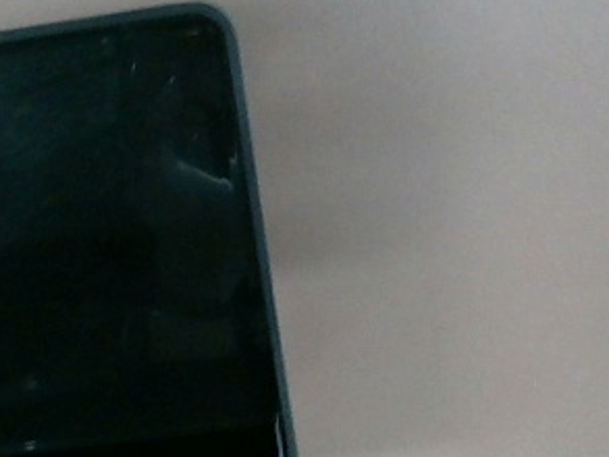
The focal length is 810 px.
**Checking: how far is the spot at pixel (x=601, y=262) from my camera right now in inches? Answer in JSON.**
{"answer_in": 16.8}

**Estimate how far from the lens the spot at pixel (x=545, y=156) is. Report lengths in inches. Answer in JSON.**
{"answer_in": 16.0}

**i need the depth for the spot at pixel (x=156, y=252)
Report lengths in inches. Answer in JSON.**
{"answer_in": 16.2}

